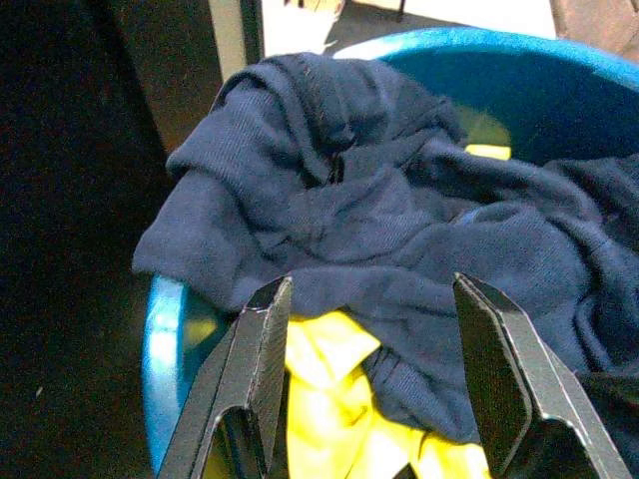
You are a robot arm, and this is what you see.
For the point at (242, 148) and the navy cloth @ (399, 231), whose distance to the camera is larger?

The navy cloth @ (399, 231).

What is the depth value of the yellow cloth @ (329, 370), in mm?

About 180mm.

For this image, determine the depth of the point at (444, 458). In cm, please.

About 17.4cm.

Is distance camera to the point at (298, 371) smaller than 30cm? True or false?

True.

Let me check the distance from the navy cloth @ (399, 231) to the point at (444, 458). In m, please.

About 0.101m.

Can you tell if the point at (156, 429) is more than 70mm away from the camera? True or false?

True.

